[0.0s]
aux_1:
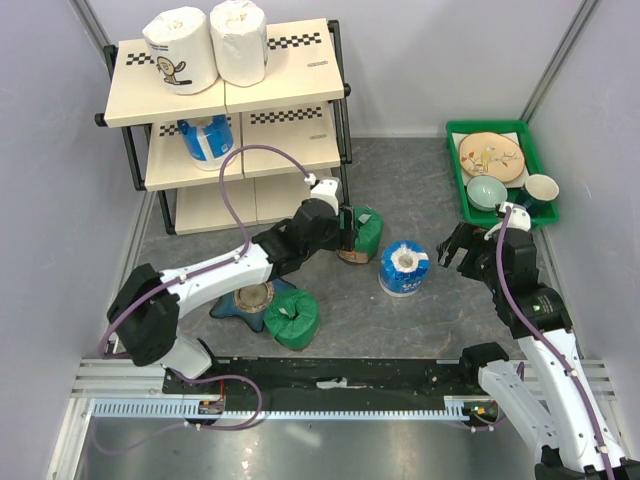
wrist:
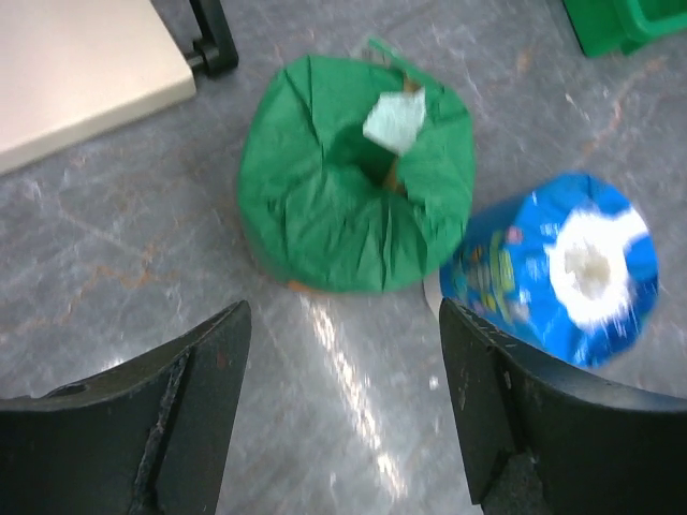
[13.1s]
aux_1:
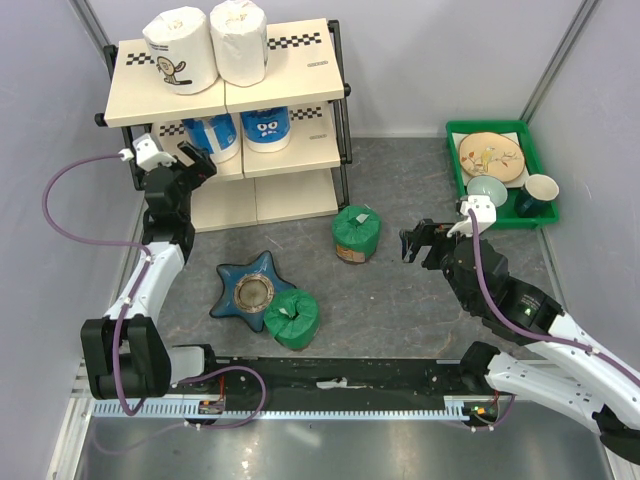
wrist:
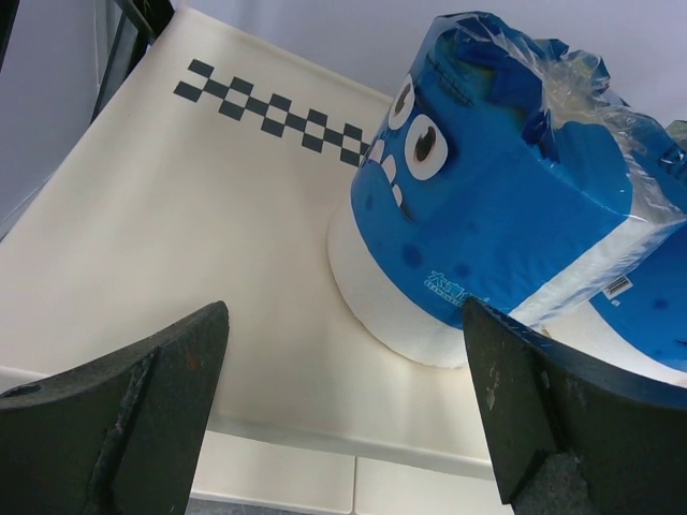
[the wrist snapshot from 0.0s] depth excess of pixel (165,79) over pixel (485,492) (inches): 6.0
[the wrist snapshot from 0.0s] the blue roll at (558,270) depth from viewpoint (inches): 9.0
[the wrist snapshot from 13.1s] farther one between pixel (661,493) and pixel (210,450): pixel (210,450)
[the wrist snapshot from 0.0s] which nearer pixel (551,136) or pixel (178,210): pixel (178,210)
